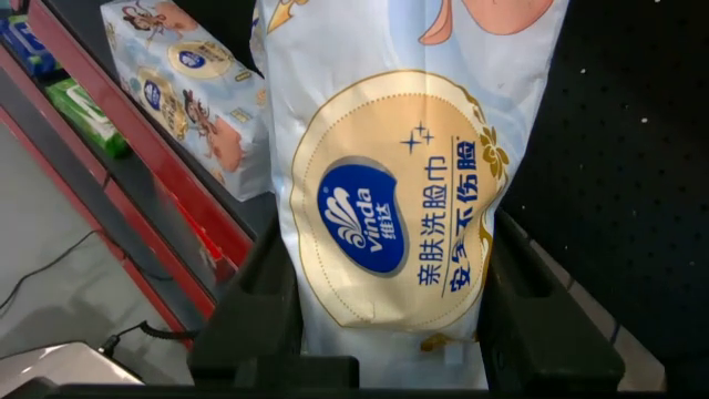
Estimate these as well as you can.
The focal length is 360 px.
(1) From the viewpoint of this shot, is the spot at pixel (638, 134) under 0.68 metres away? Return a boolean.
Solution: True
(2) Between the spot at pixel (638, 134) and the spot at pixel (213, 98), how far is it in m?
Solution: ~0.408 metres
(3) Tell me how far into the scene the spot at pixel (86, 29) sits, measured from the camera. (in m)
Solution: ~0.453 metres
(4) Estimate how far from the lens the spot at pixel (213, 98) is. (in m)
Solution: ~0.319 metres
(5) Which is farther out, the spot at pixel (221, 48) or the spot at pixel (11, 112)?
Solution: The spot at pixel (11, 112)
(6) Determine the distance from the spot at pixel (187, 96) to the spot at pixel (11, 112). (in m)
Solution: ~1.286 metres
